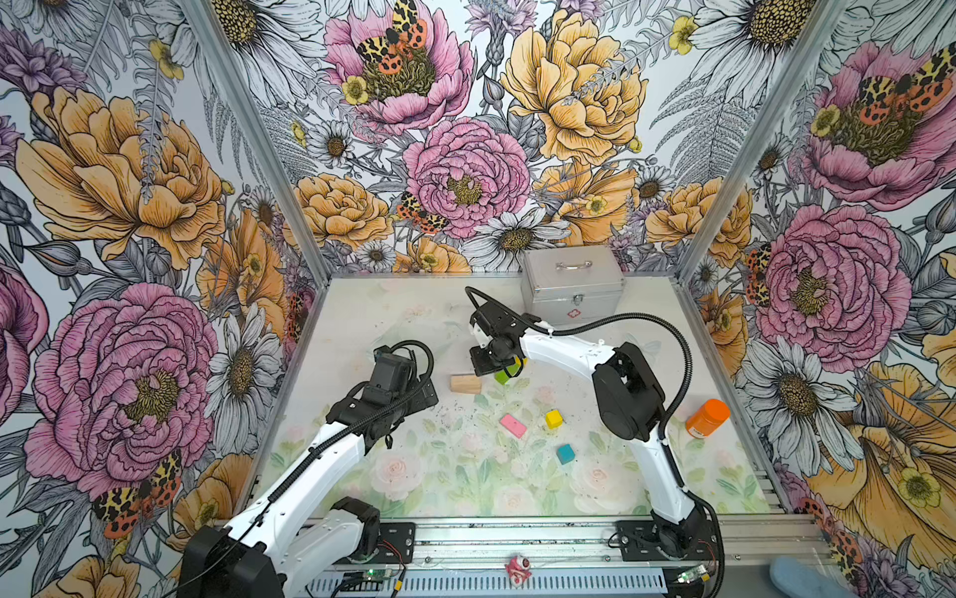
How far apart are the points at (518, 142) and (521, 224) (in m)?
0.24
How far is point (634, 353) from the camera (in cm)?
59.0
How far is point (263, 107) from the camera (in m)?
0.87
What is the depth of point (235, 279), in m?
0.84
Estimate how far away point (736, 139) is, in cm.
93.6
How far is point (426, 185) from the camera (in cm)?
103.1
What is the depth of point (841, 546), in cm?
72.6
